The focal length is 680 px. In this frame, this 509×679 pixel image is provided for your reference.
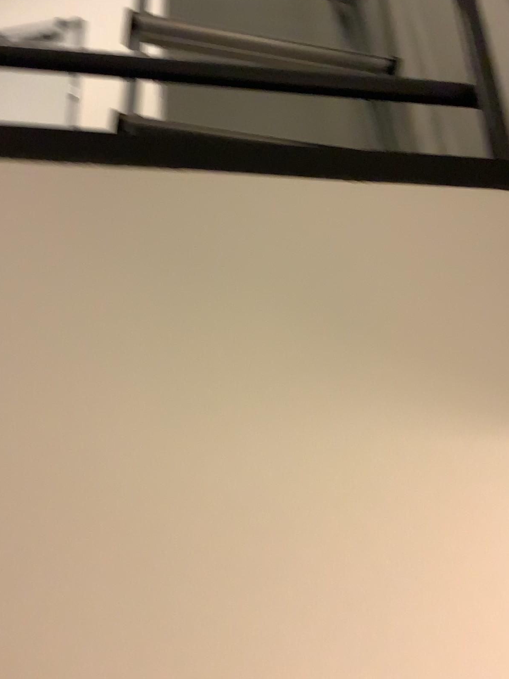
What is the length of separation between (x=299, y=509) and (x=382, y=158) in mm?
464

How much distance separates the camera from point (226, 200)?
2.55ft

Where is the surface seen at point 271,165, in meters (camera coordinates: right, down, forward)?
(0.02, -0.21, 0.82)

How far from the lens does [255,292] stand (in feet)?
2.40

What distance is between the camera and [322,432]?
681 mm

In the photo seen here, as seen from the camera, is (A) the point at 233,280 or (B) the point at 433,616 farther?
(A) the point at 233,280

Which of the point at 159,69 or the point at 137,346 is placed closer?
the point at 137,346

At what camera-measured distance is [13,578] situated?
0.58 meters

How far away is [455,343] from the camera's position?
75cm

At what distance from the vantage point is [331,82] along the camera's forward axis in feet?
3.10

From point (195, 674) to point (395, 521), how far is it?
0.23 metres

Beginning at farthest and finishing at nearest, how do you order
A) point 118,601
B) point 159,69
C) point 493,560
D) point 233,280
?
point 159,69, point 233,280, point 493,560, point 118,601

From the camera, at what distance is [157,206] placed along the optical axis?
0.76 metres

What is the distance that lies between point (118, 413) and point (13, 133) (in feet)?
1.15

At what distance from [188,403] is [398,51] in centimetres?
104

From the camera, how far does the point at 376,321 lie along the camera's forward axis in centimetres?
74

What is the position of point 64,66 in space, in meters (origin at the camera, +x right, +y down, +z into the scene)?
(-0.25, -0.36, 0.90)

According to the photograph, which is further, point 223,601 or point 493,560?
point 493,560

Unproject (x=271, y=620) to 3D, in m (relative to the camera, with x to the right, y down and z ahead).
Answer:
(0.01, 0.25, 0.60)

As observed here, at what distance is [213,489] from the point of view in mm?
638

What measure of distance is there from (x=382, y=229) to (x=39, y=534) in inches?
19.6

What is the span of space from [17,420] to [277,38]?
3.88 ft

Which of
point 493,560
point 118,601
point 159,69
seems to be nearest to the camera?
point 118,601
